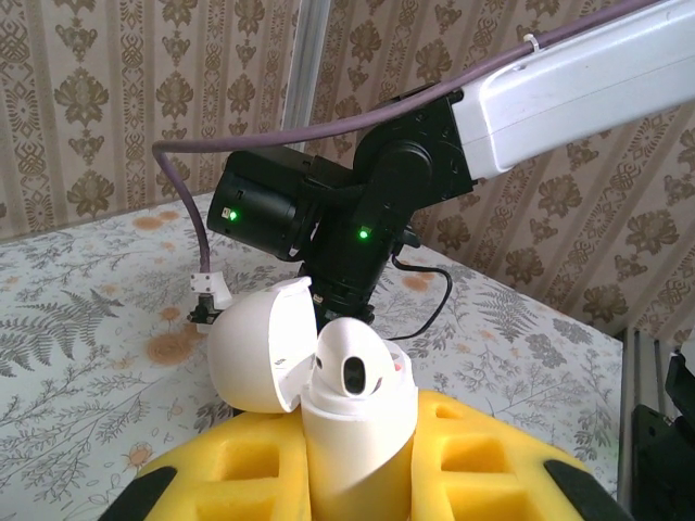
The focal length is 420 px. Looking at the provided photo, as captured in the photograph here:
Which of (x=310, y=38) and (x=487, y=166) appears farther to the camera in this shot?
(x=310, y=38)

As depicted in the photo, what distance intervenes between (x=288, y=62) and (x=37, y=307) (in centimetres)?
62.8

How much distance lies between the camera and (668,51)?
0.22 metres

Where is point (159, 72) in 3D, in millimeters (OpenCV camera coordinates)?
(-284, -279, 619)

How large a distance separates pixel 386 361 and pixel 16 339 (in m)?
0.46

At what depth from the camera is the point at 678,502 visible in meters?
0.40

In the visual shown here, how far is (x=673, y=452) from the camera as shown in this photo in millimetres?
409

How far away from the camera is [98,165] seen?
60.5 centimetres

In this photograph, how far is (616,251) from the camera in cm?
66.6

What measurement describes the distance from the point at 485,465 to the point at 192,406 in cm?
36.4

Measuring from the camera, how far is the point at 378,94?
2.625 feet

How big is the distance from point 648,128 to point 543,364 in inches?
14.56

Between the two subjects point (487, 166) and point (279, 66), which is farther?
point (279, 66)

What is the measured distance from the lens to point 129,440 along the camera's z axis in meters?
0.34

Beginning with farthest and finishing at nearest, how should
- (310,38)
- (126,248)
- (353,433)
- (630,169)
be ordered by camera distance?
(310,38) > (630,169) > (126,248) > (353,433)

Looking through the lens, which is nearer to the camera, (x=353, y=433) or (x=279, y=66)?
(x=353, y=433)

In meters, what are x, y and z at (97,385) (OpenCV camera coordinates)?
(-0.227, 0.111, 0.374)

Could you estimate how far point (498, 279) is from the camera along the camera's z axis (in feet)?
2.58

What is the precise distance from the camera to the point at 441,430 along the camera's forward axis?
0.07m

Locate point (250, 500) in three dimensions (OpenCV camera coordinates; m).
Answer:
(-0.014, 0.032, 0.056)

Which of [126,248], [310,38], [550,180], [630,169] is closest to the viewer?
[126,248]

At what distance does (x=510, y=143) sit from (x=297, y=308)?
210 millimetres

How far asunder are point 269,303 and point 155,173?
70.8cm
